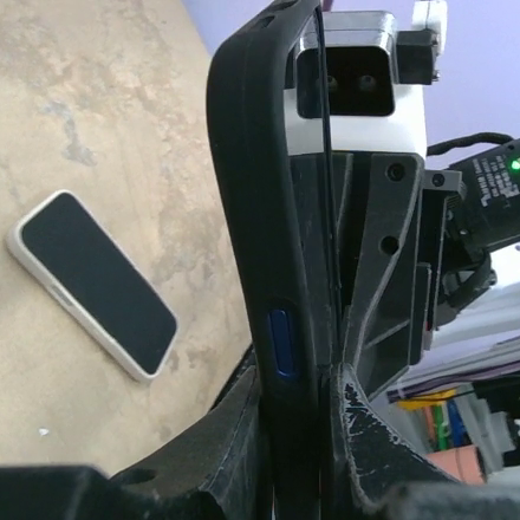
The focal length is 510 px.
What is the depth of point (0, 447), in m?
0.29
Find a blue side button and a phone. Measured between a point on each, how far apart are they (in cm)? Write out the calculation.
Blue side button: at (281, 327), depth ≈ 9.4 cm
Phone: at (62, 247), depth ≈ 35.7 cm
Gap across the image ≈ 18.4 cm
Depth gap = 35.7 − 9.4 = 26.3 cm
Total distance = √(gap across the image² + depth gap²) = √(18.4² + 26.3²) = 32.1 cm
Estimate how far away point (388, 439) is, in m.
0.09
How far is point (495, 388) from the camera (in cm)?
149.8
